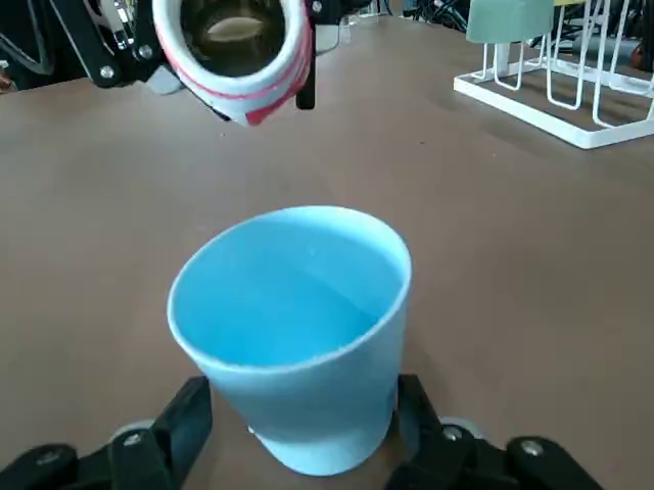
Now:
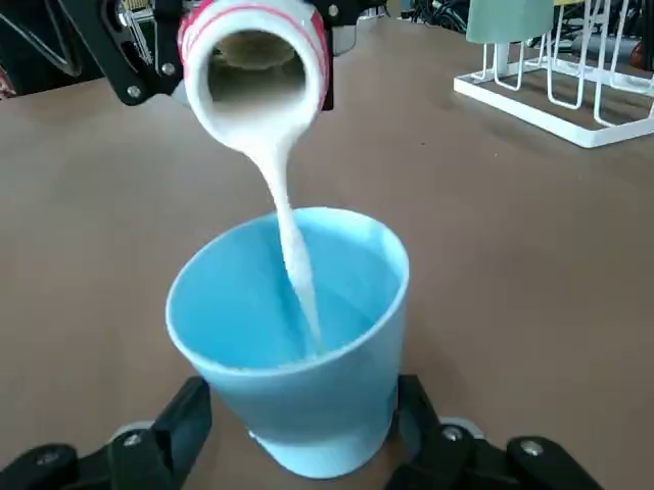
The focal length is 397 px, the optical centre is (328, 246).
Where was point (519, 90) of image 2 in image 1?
[519, 90]
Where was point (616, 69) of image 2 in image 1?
[616, 70]
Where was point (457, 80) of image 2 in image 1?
[457, 79]
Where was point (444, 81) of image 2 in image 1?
[443, 80]
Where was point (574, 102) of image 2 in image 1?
[573, 103]
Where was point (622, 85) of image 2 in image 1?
[622, 86]
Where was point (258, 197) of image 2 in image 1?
[256, 194]
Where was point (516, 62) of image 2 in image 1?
[516, 62]
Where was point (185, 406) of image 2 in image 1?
on the gripper
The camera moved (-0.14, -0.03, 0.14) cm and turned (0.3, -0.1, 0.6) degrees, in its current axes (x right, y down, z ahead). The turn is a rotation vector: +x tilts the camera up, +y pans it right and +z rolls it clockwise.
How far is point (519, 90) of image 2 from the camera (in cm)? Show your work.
In image 1: (519, 90)
Lens distortion: small
Corrected for the turn = (519, 90) rotated by (-0.3, 0.1, -0.6) degrees = (518, 90)
Disparity in x = 518 - 519 = -1 px, too small to triangulate
Estimated depth ~ 43.3 cm
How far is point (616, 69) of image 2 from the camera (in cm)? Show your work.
In image 1: (616, 70)
Lens distortion: small
Corrected for the turn = (616, 70) rotated by (-0.3, 0.1, -0.6) degrees = (615, 69)
Disparity in x = 615 - 616 = -1 px, too small to triangulate
Estimated depth ~ 46.2 cm
